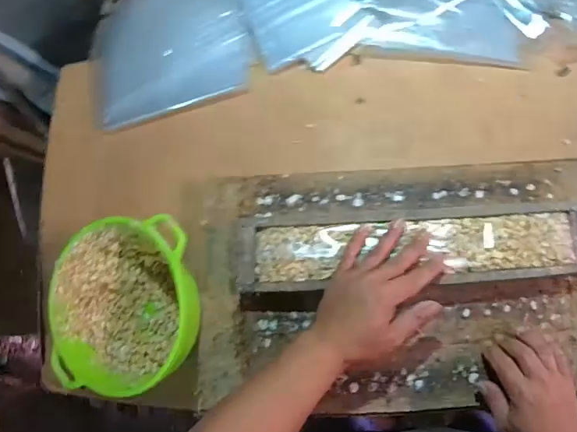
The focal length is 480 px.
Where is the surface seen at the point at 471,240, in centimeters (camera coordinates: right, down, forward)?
(20.3, 2.9, 50.9)

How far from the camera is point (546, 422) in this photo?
40.3 cm

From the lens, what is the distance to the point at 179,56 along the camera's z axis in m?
0.69

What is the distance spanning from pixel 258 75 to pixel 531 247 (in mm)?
435

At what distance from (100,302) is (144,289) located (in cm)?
6.8

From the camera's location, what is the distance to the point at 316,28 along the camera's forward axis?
659 millimetres

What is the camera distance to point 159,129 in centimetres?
68.3

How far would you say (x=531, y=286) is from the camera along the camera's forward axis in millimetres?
514

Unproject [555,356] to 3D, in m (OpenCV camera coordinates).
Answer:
(0.284, 0.162, 0.452)

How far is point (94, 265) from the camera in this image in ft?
1.96

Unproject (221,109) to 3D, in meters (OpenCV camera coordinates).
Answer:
(-0.099, -0.149, 0.671)

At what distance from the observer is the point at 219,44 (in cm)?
68.4

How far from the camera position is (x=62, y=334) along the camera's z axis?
1.826ft

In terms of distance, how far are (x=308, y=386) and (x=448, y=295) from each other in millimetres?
207

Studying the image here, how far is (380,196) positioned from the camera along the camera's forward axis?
0.58m
